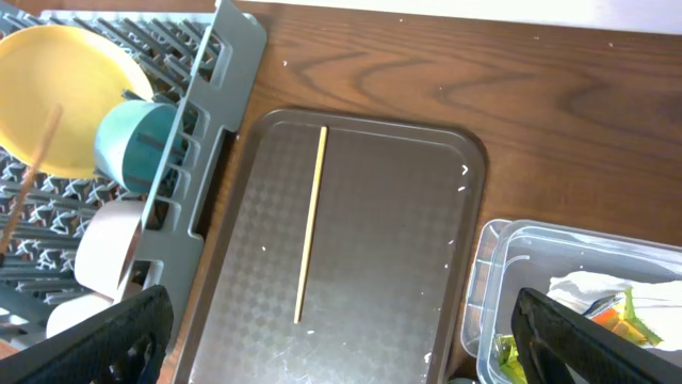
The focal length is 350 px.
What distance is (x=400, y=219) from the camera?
0.395 m

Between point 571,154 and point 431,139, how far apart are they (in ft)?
0.478

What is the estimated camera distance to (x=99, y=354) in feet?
0.227

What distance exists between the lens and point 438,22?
1.444 ft

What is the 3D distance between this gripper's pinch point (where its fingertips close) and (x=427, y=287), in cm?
30.0

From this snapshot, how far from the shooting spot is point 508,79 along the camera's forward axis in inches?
15.69

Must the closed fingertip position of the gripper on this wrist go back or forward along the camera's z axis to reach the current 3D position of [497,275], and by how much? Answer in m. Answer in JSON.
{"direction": "forward", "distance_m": 0.200}

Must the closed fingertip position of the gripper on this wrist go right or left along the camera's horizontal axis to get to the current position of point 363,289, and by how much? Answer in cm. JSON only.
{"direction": "right", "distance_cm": 2.9}

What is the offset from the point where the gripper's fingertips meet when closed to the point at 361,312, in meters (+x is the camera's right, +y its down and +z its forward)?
(0.027, 0.100, 0.289)

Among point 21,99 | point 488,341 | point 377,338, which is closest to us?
point 488,341

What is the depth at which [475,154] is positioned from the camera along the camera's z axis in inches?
15.21

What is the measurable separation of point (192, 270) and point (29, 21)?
19.98 inches

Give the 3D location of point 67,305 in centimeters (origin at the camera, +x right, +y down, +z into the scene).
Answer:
(-29.8, 12.7, 37.8)

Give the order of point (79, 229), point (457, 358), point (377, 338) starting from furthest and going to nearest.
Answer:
1. point (79, 229)
2. point (377, 338)
3. point (457, 358)

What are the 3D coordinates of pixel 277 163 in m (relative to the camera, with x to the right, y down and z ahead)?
(-0.080, -0.035, 0.458)

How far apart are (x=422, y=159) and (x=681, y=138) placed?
248 millimetres

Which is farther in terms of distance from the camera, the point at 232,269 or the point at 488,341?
the point at 232,269

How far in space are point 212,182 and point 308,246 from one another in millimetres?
173

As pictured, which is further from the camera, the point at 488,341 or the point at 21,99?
the point at 21,99

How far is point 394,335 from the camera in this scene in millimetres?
369

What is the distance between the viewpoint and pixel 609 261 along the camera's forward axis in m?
0.322

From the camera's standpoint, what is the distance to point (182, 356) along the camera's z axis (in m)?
0.430

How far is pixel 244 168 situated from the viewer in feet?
1.543

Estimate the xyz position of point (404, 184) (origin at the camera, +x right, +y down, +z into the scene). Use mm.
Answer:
(77, -7, 404)

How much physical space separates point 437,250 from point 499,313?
84 mm

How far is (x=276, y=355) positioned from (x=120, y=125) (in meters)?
0.313

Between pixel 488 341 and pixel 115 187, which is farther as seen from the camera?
pixel 115 187
